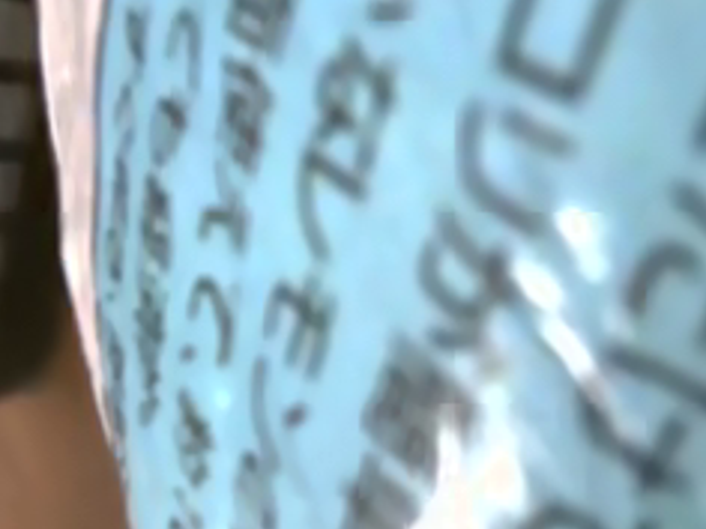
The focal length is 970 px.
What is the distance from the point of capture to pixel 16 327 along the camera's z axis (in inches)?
19.91

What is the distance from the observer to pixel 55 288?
50.9 cm

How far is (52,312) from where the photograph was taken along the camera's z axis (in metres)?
0.516

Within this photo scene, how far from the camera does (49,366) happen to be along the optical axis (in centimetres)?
52.5

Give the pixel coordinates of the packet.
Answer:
(635,369)

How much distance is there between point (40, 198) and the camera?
478 mm
